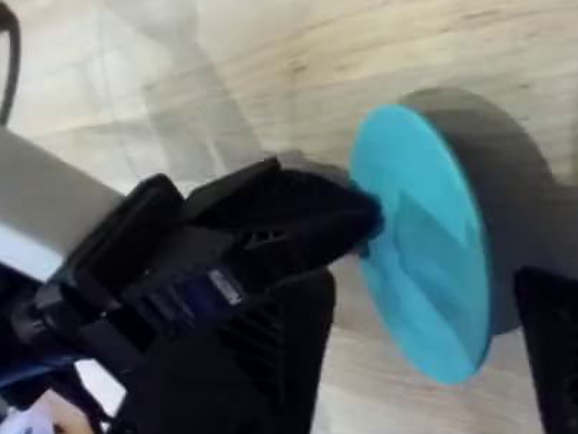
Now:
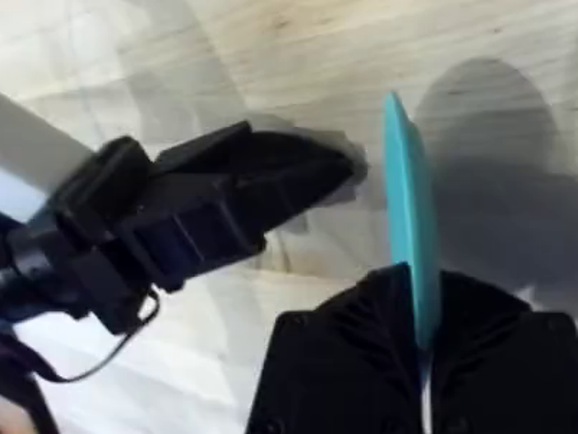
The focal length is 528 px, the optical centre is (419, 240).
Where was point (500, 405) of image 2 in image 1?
on the gripper
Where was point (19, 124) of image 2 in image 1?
[29, 186]
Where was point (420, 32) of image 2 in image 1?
[442, 83]
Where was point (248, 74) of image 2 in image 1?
[267, 117]
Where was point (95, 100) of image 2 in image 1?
[126, 134]
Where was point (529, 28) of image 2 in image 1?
[565, 84]
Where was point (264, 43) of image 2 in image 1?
[282, 87]
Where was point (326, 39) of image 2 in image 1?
[344, 86]
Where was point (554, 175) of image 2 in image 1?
out of view
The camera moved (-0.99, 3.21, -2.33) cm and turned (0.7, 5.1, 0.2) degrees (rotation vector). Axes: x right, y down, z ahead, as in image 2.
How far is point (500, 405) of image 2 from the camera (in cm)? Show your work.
In image 1: it moves with the camera, so can't triangulate
Estimated depth ≈ 12.2 cm
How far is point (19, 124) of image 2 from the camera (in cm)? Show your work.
In image 1: (29, 186)
Lens distortion: small
Without the rotation = (29, 186) rotated by (-0.7, -5.1, -0.2) degrees = (-49, 190)
Shift in x = -49 − 19 = -68 px
Pixels from centre = -49 − 419 = -468 px
Depth = (focal length × move right − pixels from centre × move ahead) / shift = (528 × (-0.99) − (-468) × (-2.33)) / (-68) = (-522.72 − 1090.44) / (-68) = -1613.16 / (-68) = 23.7 cm
